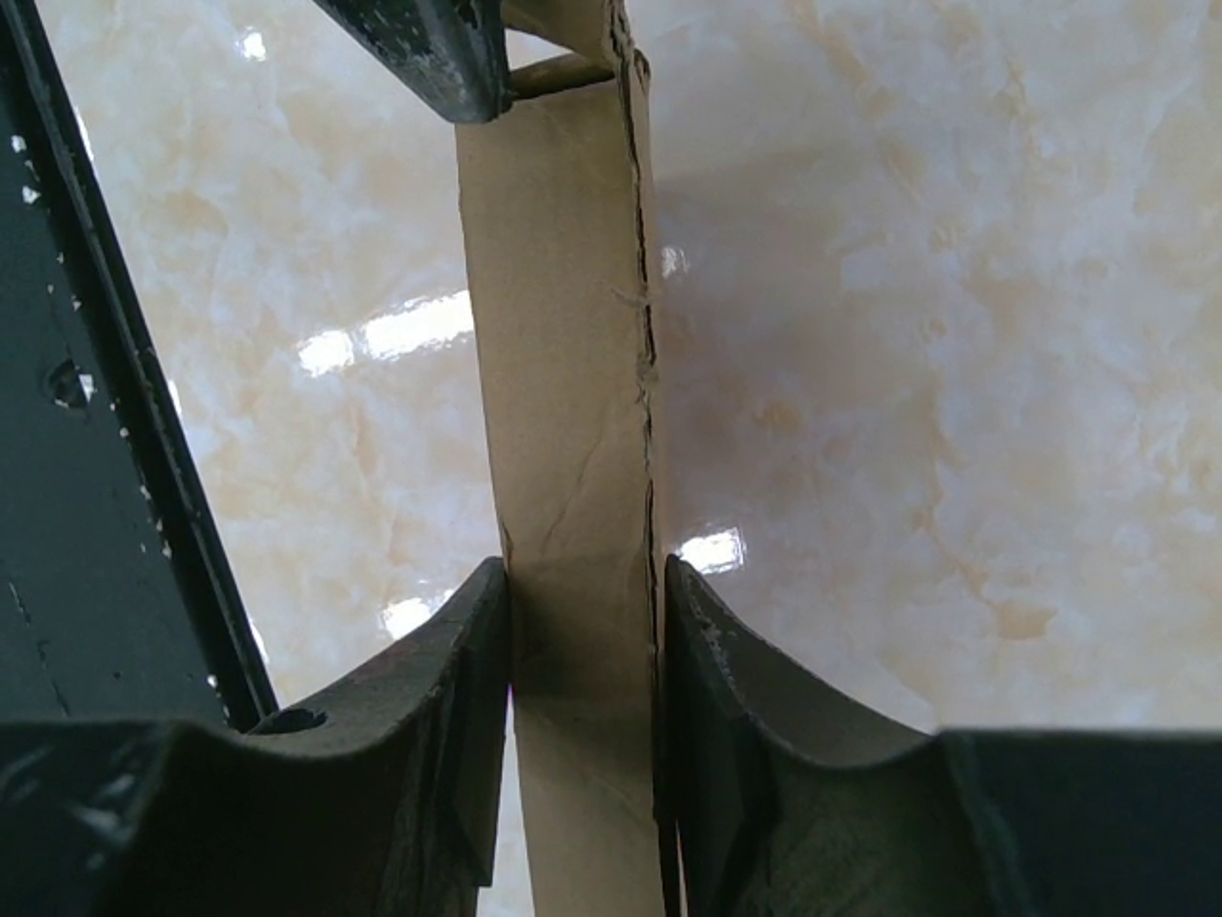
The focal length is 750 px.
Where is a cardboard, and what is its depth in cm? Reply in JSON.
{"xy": [554, 176], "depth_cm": 11.6}
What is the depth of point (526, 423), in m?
0.126
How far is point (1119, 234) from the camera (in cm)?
23.5
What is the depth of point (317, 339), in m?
0.261
